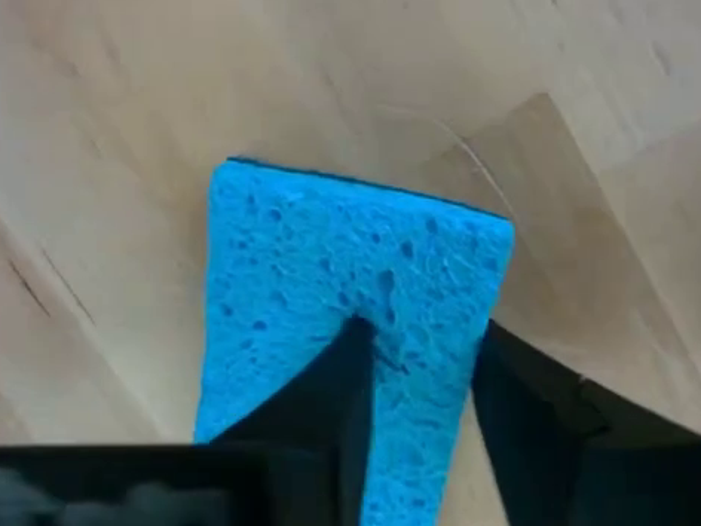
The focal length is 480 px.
**Question:** Determine whether the point at <73, 173> is positioned at a distance of less than 5 cm from the camera.
(a) Yes
(b) No
**Answer:** b

**Question:** what's the gap in depth from the point at <357, 103> to the point at <34, 296>
(a) 2.3 cm
(b) 1.3 cm
(c) 4.1 cm
**Answer:** c

**Question:** Work out how far the point at <152, 341> is from the camera's viewpoint.
(a) 21.9 cm
(b) 13.1 cm
(c) 7.8 cm
(d) 36.7 cm
**Answer:** b

**Question:** Find the depth of the point at <37, 413>.
(a) 15.3 cm
(b) 28.9 cm
**Answer:** a

**Question:** So is the point at <376, 198> further from the camera than 19 cm, would you say?
(a) No
(b) Yes
**Answer:** a

**Question:** Would you say the point at <401, 397> sits under 7.8 cm away from the camera?
(a) Yes
(b) No
**Answer:** b

**Question:** Checking: how far is the point at <37, 413> from the point at <401, 397>?
(a) 18.7 cm
(b) 11.8 cm
**Answer:** b

**Question:** Measure the straight-line distance from the point at <152, 341> to the point at <376, 198>.
(a) 7.5 cm
(b) 5.1 cm
**Answer:** a

